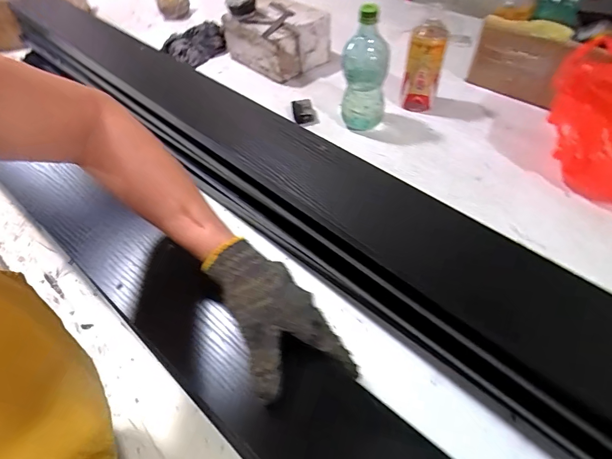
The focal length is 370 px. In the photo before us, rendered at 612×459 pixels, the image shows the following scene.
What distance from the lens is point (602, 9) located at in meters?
0.586

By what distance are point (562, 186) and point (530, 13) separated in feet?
1.128

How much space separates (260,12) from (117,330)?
0.747m

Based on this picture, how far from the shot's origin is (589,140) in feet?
1.696

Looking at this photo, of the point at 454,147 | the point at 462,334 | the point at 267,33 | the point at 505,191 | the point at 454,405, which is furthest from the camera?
the point at 267,33

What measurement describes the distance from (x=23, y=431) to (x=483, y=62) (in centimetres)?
84.7

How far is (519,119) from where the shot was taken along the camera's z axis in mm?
674

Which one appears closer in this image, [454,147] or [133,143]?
[133,143]

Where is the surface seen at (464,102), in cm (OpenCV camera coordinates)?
(31.3, -25.1, 72.7)

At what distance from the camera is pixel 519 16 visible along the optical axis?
0.675 m

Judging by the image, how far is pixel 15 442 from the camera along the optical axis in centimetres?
18.2

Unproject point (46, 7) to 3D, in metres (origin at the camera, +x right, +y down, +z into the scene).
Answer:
(-0.593, -0.508, 0.840)

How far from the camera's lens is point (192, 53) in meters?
0.947

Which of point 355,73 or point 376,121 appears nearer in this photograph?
point 355,73

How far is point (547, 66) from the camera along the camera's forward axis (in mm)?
662

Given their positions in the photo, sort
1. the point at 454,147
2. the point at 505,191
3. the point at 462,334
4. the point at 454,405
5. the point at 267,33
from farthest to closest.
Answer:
the point at 267,33
the point at 454,147
the point at 505,191
the point at 454,405
the point at 462,334

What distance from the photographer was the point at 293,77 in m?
0.853

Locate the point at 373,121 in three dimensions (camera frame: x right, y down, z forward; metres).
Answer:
(0.131, -0.209, 0.710)

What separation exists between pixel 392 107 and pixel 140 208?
573 mm

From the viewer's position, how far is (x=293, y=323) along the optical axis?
326 millimetres

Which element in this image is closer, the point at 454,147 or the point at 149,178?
the point at 149,178

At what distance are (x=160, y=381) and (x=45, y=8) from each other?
900mm

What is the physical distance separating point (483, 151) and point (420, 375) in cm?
41.8
